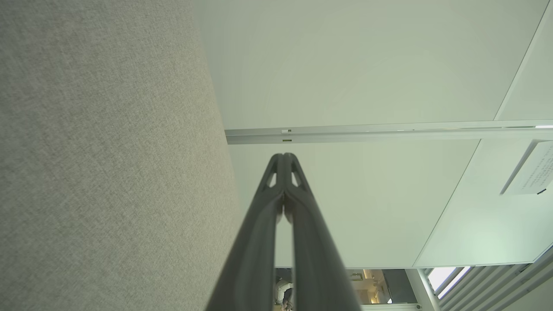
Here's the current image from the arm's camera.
The spot at (106,109) or the spot at (352,67): which one is nearer the camera?
A. the spot at (106,109)
B. the spot at (352,67)
A
Is the spot at (181,256) located more distant from the camera compared to the spot at (47,102)?
A. Yes
B. No
A
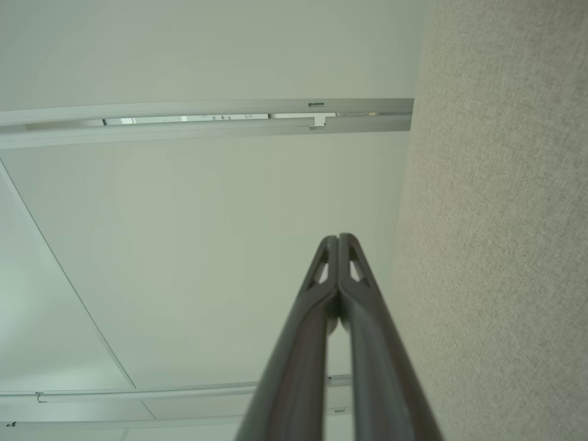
The spot at (214,313) or the spot at (532,320): which one is nearer the camera?
A. the spot at (214,313)
B. the spot at (532,320)
B
Is the spot at (447,16) located more distant from the camera compared to the spot at (183,217)?
A. No
B. Yes
A
